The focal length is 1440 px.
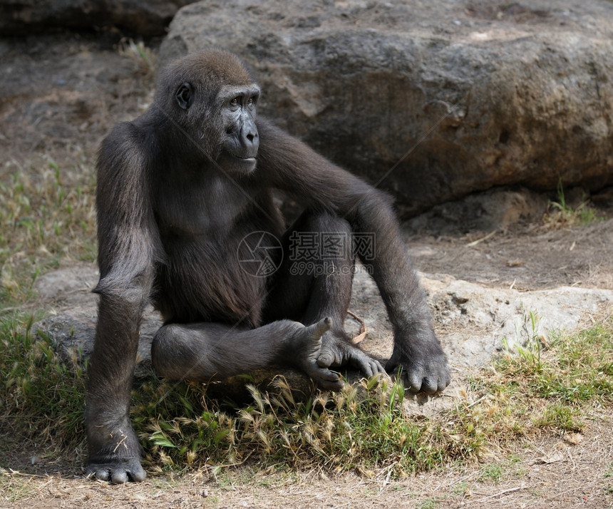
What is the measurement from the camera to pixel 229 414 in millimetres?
9016

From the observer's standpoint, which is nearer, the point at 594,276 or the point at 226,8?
the point at 594,276

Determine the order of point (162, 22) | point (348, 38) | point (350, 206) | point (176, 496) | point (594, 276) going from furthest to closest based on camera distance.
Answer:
point (162, 22)
point (348, 38)
point (594, 276)
point (350, 206)
point (176, 496)

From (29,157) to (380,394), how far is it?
37.0 feet

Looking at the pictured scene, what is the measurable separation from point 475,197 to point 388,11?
2204mm

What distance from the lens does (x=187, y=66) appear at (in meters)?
9.15

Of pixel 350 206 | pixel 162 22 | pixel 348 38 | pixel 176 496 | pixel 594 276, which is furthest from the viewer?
pixel 162 22

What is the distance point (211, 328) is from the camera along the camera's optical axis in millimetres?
8977

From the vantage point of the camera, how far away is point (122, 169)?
28.2 ft

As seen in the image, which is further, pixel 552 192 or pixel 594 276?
pixel 552 192

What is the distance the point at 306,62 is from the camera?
1447 centimetres

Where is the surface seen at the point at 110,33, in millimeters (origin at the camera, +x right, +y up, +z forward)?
(-2949, 3325, 21672)

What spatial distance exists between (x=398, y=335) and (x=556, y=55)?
5712mm

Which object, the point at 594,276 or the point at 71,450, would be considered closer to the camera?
the point at 71,450

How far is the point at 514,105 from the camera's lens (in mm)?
13641

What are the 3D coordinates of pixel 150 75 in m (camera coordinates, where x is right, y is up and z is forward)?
(-2.20, 2.51, 20.20)

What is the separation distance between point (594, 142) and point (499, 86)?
1522mm

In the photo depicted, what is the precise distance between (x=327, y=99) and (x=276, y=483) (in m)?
7.29

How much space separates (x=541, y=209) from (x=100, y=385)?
7.64 meters

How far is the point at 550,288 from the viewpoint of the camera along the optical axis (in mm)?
11195

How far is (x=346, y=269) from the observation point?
355 inches

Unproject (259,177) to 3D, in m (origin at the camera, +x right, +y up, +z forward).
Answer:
(-0.31, 0.52, 9.59)

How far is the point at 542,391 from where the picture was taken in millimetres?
8617
